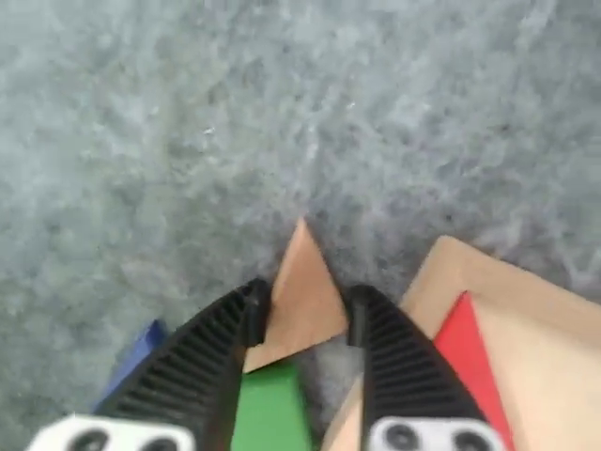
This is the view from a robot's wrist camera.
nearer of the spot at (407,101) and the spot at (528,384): spot at (407,101)
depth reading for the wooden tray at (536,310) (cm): 11.3
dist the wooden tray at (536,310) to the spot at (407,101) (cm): 6.5
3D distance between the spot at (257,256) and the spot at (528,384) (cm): 8.9
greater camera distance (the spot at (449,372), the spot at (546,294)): spot at (546,294)
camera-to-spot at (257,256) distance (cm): 12.0
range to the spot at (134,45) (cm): 10.6
